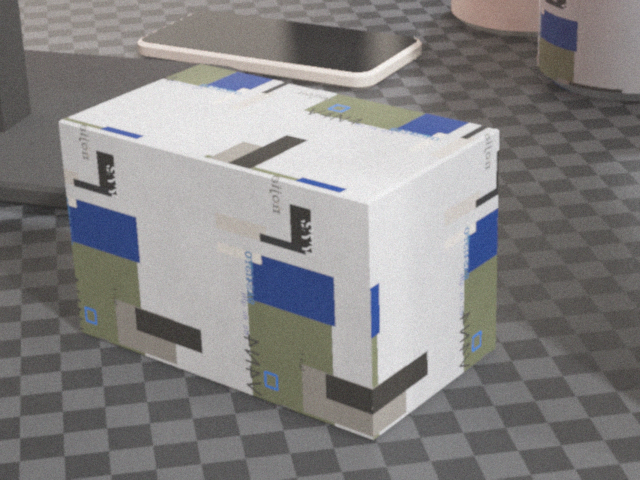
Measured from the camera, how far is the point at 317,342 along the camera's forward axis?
473mm

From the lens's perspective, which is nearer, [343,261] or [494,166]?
[343,261]

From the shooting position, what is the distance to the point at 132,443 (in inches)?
18.79

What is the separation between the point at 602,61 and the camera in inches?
28.89

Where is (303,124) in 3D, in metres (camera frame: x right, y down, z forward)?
(-0.005, -0.037, 0.500)

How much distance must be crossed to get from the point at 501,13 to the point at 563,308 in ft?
1.062

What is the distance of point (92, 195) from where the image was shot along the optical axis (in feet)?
1.688

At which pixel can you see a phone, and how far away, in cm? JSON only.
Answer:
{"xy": [283, 48], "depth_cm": 81.0}

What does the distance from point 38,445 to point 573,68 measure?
1.206 ft

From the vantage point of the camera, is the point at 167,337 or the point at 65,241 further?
the point at 65,241

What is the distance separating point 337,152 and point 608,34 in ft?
0.954

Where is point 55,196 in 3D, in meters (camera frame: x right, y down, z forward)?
(-0.109, -0.018, 0.642)

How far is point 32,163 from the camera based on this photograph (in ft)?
2.189

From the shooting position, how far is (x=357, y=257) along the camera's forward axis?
451 millimetres

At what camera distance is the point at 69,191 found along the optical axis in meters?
0.521

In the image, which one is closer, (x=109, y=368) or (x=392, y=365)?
(x=392, y=365)

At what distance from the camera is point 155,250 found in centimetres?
50.5

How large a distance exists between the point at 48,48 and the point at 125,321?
36.0cm
